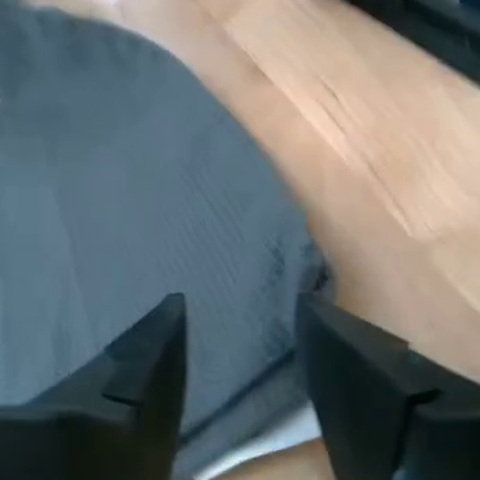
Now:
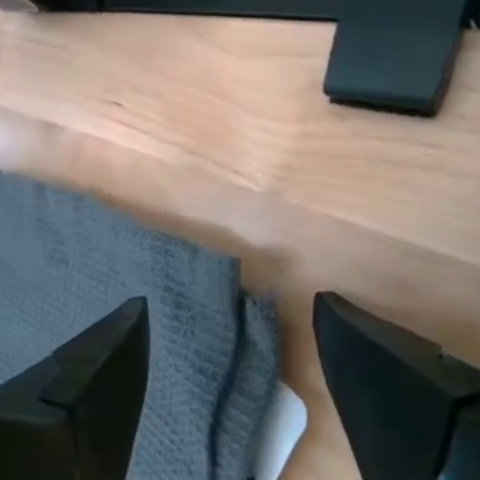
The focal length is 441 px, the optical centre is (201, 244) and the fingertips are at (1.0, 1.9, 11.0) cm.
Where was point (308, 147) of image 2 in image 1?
out of view
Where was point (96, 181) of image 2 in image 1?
[270, 136]
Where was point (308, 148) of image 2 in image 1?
out of view
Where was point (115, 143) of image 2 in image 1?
[308, 121]
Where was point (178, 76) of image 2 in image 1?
[406, 108]
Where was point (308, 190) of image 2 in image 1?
[457, 264]
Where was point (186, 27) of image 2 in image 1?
[440, 77]
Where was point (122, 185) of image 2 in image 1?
[291, 154]
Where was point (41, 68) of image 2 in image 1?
[285, 28]
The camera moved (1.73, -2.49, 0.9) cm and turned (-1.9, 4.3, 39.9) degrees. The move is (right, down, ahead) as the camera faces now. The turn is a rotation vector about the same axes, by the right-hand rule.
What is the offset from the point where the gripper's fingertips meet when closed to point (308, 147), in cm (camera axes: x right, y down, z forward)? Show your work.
Same point in image 1: out of view, so can't triangulate
Estimated depth ≈ 10.2 cm
Right of the camera = (x - centre x) · depth / focal length = (308 - 201) · 10.2 / 441 = 2.5 cm
Down from the camera = (y - centre y) · depth / focal length = (147 - 244) · 10.2 / 441 = -2.2 cm
Offset = (right, down, depth) - fingertips = (2.5, -2.2, 10.2) - (1.0, 1.9, 11.0) = (1.5, -4.1, -0.8) cm
Would the fingertips close on that exact spot? no
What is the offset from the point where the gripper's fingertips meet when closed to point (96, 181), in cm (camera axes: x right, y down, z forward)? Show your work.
Same point in image 1: (270, 136)
Lens distortion: small
Corrected for the turn = (270, 136) rotated by (1.9, -4.3, -39.9) degrees = (149, 113)
Shift in y = 113 - 181 = -68 px
Pixels from centre = 113 - 244 = -131 px
Depth = (focal length · move down - pixels from centre · move ahead) / shift = (441 · (-2.49) - (-131) · 0.9) / (-68) = (-1098.09 - (-117.9)) / (-68) = -980.19 / (-68) = 14.4 cm
Right of the camera = (x - centre x) · depth / focal length = (96 - 201) · 14.4 / 441 = -3.4 cm
Down from the camera = (y - centre y) · depth / focal length = (181 - 244) · 14.4 / 441 = -2.1 cm
Offset = (right, down, depth) - fingertips = (-3.4, -2.1, 14.4) - (1.0, 1.9, 11.0) = (-4.4, -4.0, 3.4) cm
Would the fingertips close on that exact spot? no
